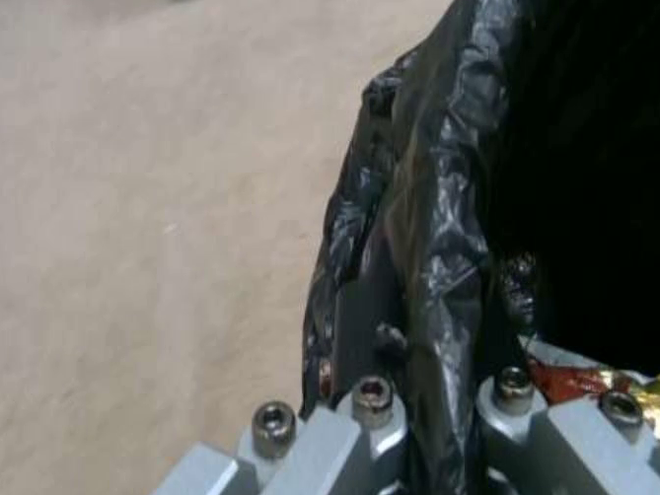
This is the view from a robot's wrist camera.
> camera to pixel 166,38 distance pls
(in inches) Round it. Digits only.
35
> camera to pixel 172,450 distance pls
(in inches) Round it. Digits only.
19
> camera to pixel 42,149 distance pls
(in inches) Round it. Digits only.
31
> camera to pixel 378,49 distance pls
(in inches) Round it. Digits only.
30
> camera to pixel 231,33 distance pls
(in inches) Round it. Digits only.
34
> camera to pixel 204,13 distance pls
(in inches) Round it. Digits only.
36
